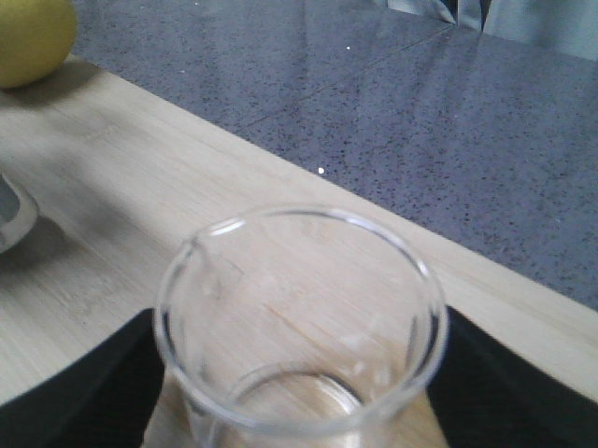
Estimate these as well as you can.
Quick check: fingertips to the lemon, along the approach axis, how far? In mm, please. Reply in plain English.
The fingertips would draw level with the lemon after a forward move of 171 mm.
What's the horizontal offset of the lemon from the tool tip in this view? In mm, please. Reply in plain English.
In the left-right direction, the lemon is displaced from the claw by 140 mm to the left.
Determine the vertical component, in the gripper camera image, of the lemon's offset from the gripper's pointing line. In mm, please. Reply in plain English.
According to the wrist camera, the lemon sits relative to the claw's center line at 77 mm up.
